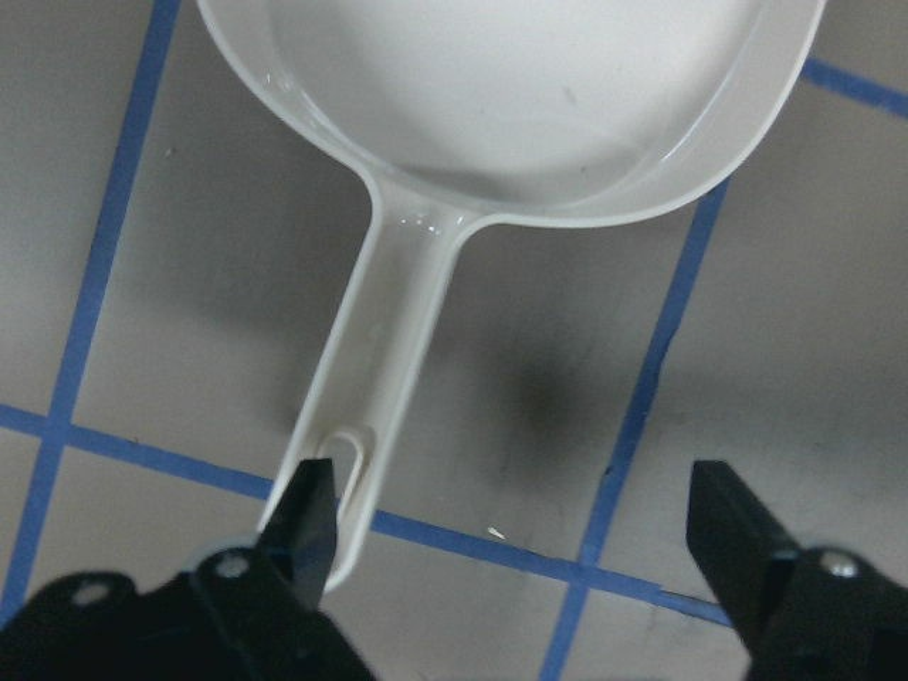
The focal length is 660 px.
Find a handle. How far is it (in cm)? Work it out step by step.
Position in the image: (366, 372)
Endpoints: (316, 371), (407, 404)
Size in the image = sqrt((407 - 316)^2 + (404 - 371)^2) = 97 px
Physical size ≈ 3.1 cm
Depth = focal length * physical size / size in the image = 660 * 3.1 / 97 = 21.1 cm
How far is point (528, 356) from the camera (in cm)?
25.4
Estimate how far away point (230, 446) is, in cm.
25.2
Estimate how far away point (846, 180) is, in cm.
24.9
